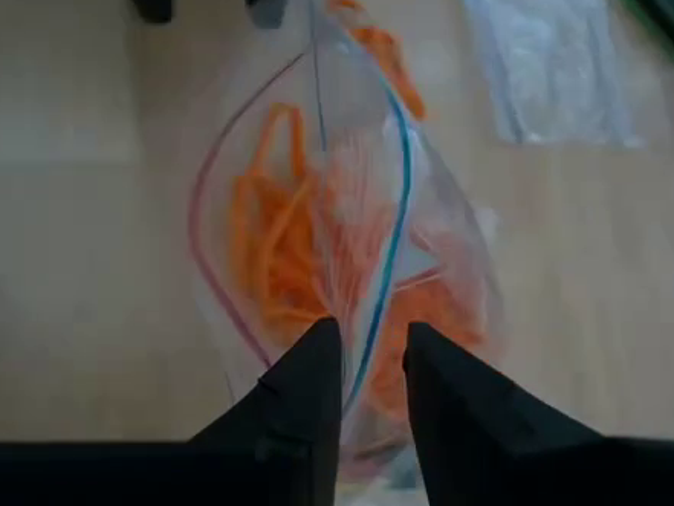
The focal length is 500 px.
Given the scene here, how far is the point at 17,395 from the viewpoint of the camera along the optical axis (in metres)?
0.138

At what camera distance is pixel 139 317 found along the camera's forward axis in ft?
0.527

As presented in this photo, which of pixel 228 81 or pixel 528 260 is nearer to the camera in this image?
pixel 228 81

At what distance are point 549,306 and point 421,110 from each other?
0.132 meters

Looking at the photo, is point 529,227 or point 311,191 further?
point 529,227

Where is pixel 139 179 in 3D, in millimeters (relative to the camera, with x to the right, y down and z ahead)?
(-68, -25, 168)

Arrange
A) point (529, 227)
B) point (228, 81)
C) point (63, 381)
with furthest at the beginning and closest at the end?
point (529, 227) > point (228, 81) > point (63, 381)

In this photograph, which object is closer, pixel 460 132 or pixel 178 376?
pixel 178 376

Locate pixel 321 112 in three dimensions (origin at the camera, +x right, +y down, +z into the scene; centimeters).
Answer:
(-0.7, -6.1, 21.6)

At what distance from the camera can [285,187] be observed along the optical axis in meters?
0.197

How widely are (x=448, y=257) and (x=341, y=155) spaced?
7.2 cm

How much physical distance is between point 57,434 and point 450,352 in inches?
4.83

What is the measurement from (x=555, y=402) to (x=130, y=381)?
222mm

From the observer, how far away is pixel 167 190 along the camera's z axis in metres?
0.173

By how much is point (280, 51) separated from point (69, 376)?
0.151 metres

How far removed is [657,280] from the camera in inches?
14.12

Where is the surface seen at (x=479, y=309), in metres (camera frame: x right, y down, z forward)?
(0.071, 0.028, 0.249)

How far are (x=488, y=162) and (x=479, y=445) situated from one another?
0.770 feet

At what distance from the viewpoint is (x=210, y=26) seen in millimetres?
194

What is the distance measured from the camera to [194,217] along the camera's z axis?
177mm

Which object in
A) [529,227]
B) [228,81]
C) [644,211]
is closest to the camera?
[228,81]

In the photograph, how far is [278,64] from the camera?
209 millimetres

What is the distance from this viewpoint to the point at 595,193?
33.2 centimetres
